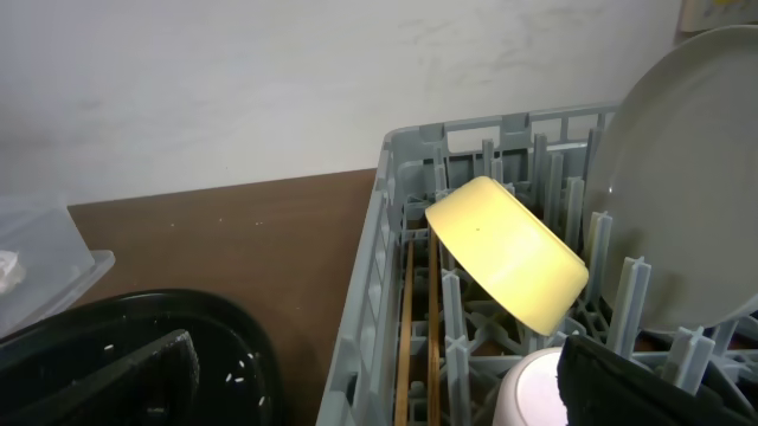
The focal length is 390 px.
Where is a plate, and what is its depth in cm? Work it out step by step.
Position in the image: (672, 179)
Endpoints: (670, 52), (670, 330)
Apparent span = 330 - 52 = 278 px
Real span ≈ 19.5 cm
Distance from the camera = focal length · real span / apparent span = 390 · 19.5 / 278 = 27.4 cm
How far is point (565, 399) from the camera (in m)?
0.092
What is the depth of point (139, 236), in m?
0.567
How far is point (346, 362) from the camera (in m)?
0.190
